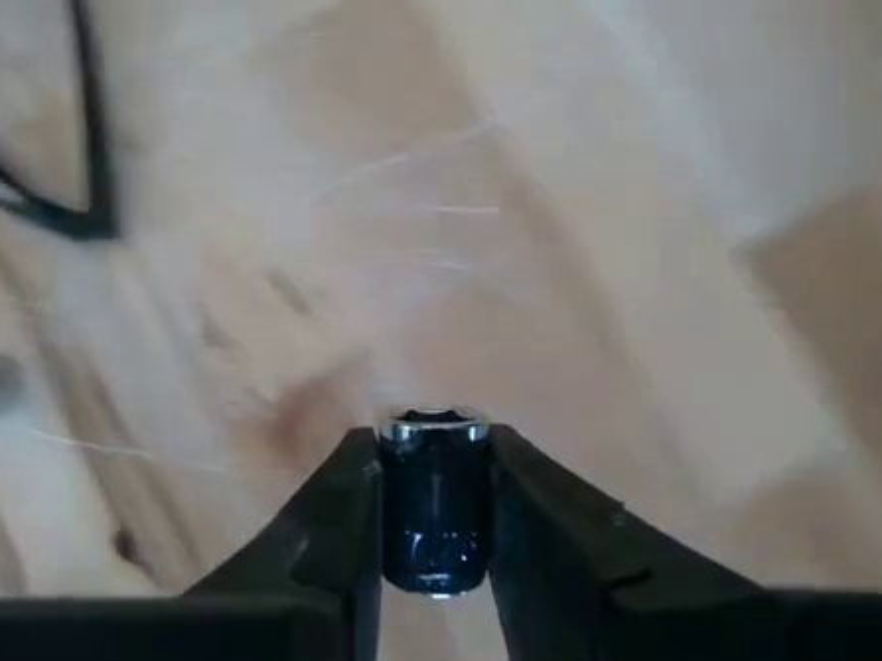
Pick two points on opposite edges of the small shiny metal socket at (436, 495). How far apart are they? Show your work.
True size ≈ 2.7 cm
Opposite edges: (436, 411), (436, 596)
Size in pixels = 596 - 411 = 185 px
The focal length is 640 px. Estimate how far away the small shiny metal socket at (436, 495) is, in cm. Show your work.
Depth = focal length · true size / size in pixels = 640 · 2.7 / 185 = 9.3 cm
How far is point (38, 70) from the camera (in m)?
0.166
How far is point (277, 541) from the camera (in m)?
0.065
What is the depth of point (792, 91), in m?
0.162
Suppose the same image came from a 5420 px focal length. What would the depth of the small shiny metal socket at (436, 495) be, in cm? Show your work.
Depth = focal length · true size / size in pixels = 5420 · 2.7 / 185 = 79.1 cm
